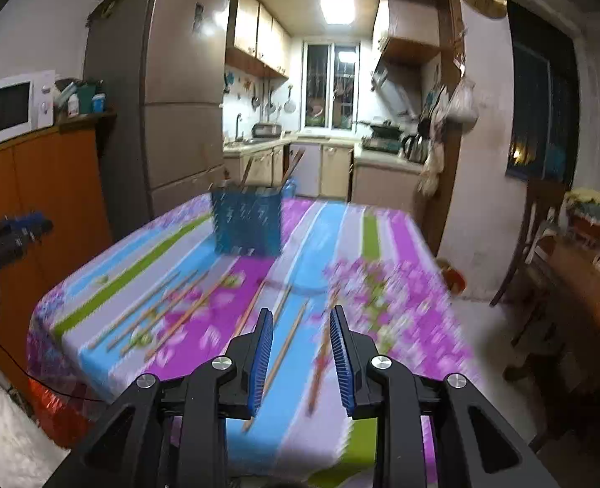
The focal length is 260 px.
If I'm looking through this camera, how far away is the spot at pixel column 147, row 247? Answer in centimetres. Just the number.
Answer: 54.2
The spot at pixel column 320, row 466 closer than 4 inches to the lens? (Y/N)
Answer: N
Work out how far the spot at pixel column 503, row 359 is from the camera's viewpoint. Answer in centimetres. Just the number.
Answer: 100.3
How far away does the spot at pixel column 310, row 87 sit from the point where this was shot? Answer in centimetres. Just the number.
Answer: 311.6
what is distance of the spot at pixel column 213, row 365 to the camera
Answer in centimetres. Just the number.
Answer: 7.4
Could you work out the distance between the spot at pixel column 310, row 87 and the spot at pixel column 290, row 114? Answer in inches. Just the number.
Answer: 19.6
